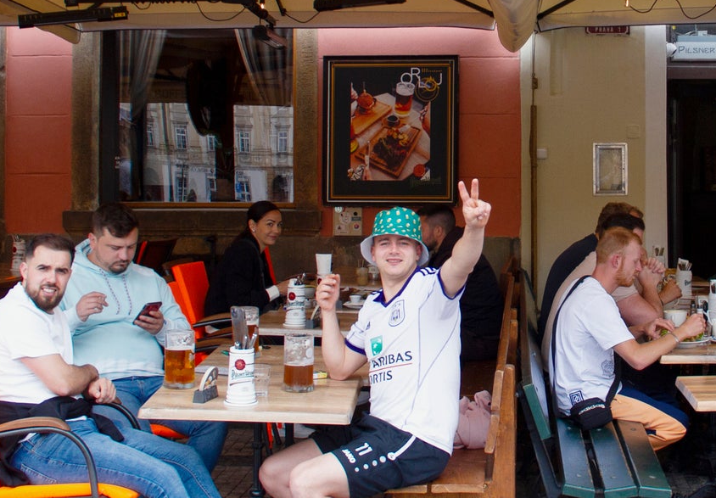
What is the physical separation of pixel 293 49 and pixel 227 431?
410 centimetres

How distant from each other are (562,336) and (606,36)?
4.78 metres

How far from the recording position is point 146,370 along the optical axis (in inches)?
212

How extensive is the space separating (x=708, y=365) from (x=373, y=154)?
4.28 m

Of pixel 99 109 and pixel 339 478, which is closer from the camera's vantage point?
pixel 339 478

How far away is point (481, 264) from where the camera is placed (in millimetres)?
6179

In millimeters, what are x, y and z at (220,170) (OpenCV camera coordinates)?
(-1195, -710, 9928)

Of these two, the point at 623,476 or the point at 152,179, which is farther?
the point at 152,179

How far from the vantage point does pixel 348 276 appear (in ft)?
29.2

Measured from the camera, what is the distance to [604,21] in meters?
7.65

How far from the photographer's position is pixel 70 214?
9.84 metres

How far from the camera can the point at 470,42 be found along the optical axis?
9150 millimetres

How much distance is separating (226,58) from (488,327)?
4.64 metres

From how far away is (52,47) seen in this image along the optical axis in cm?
991

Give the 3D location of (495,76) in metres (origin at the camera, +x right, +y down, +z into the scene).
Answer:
(1.17, -1.47, 9.13)

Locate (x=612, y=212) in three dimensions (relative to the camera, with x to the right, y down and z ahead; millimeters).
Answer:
(1396, -196, 5859)

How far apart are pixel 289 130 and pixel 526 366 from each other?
493 centimetres

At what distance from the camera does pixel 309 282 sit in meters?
8.24

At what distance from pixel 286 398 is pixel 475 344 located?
216 cm

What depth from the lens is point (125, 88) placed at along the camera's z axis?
10.0m
